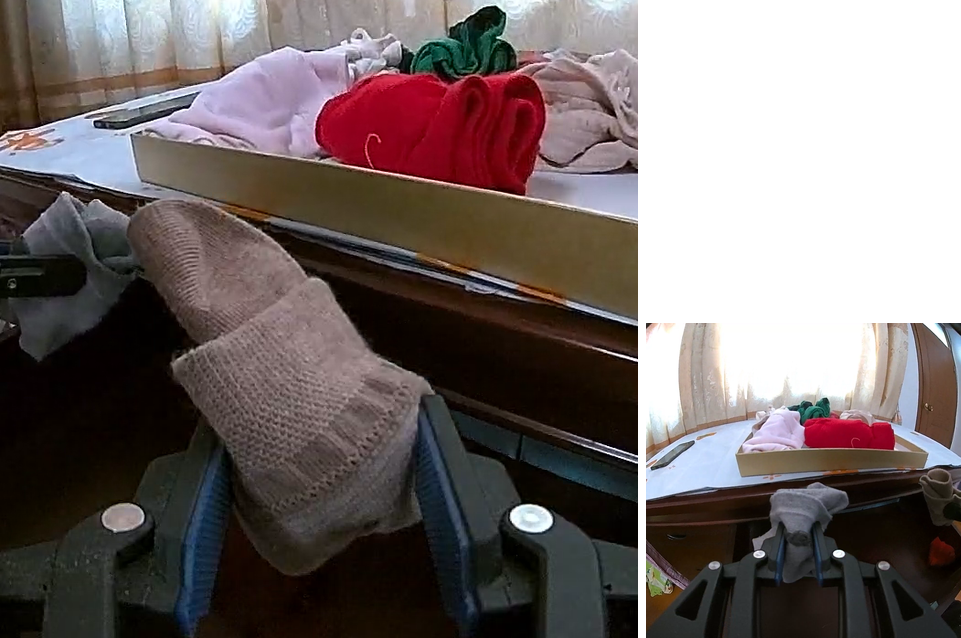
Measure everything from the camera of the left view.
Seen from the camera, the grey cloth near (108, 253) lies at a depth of 0.24 metres.
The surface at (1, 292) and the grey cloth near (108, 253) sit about 0.05 metres from each other.
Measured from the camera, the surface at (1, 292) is 0.22 metres away.
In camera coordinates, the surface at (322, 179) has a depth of 0.21 metres.
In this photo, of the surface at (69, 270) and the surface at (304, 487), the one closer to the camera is the surface at (304, 487).
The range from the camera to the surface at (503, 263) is 0.17 metres.
